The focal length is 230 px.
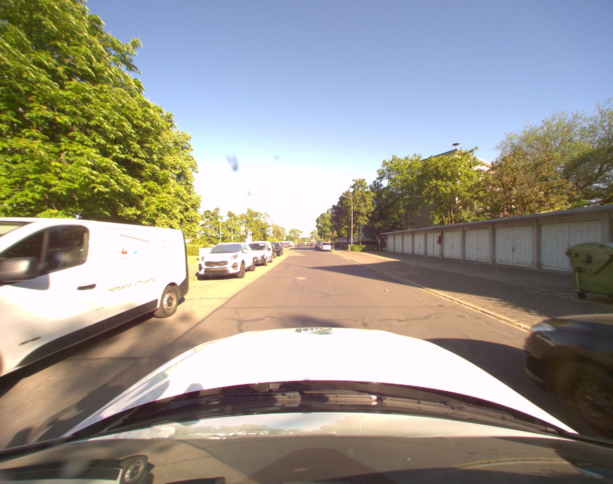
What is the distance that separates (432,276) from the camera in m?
10.3

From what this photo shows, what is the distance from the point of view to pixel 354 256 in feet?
86.3

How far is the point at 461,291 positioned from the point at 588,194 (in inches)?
1255

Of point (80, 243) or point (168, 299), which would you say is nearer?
point (80, 243)

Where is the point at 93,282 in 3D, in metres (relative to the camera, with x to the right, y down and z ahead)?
(-2.97, 0.57, 3.13)

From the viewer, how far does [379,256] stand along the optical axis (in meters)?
24.1

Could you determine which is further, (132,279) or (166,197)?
(166,197)

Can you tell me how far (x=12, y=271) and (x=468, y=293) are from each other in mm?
9055

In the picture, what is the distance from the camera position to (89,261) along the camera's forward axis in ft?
10.4

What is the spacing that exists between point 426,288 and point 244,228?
5328 centimetres

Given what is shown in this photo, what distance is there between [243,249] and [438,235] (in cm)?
1830

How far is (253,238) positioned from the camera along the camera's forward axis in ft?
189

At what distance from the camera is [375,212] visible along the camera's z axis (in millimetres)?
39276

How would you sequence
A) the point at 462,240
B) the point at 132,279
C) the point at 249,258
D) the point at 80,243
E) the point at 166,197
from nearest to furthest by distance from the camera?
the point at 80,243
the point at 132,279
the point at 166,197
the point at 249,258
the point at 462,240

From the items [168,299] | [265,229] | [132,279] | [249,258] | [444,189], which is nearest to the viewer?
[132,279]

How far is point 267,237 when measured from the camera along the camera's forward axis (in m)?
63.4

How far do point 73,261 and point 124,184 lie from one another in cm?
705

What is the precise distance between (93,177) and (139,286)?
4525mm

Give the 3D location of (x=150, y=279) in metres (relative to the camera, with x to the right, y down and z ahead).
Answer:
(-3.04, 0.72, 4.35)

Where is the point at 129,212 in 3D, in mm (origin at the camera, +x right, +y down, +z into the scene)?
(-6531, -1017, 8284)

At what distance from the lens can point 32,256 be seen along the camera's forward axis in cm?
243

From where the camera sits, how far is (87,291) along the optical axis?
3104 millimetres

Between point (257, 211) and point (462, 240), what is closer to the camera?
point (462, 240)
